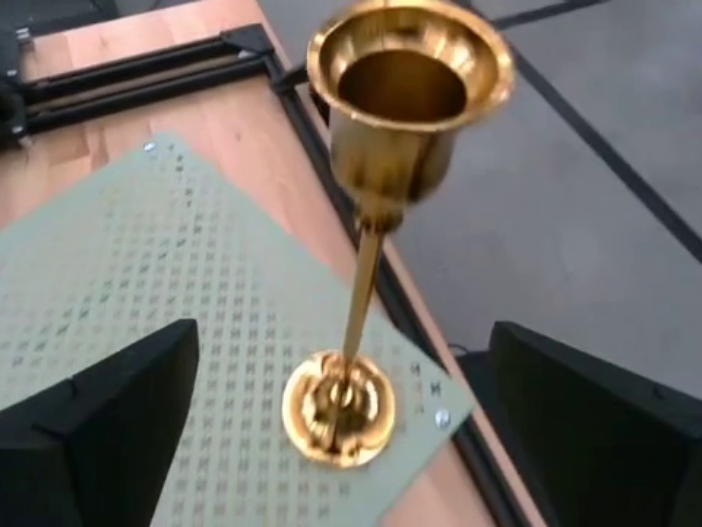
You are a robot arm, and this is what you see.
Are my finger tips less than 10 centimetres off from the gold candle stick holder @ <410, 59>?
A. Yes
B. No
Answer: A. Yes
